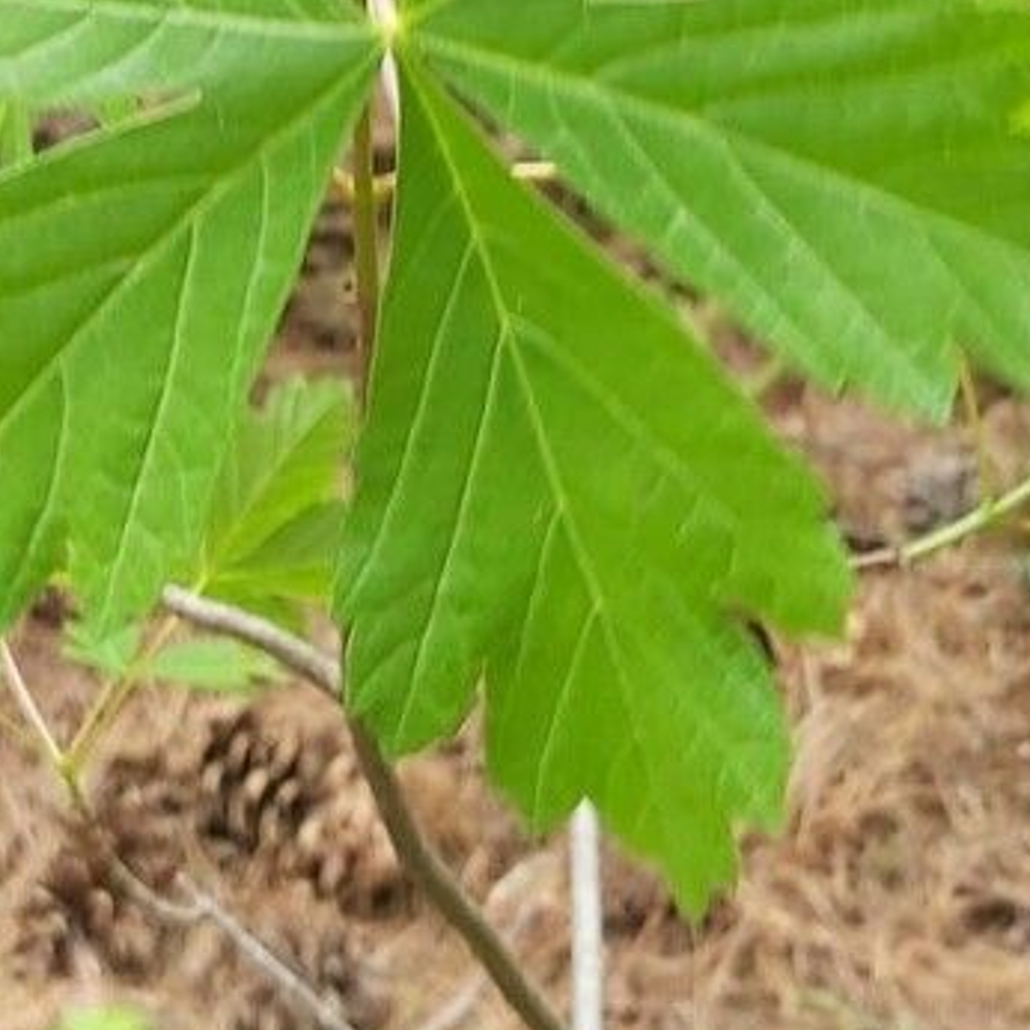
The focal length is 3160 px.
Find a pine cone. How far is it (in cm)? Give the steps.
Pixel: (299, 808)
Endpoints: (215, 727), (397, 903)
Size in pixels = sqrt((397 - 215)**2 + (903 - 727)**2) = 253 px
Real size ~ 5.5 cm
Distance = focal length * real size / size in pixels = 3160 * 5.5 / 253 = 68.7 cm
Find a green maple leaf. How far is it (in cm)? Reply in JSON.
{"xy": [492, 299], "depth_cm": 31.5}
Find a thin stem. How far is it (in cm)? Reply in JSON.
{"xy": [361, 126], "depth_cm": 32.1}
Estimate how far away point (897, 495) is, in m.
0.756
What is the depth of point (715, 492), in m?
0.314
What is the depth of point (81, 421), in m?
0.311
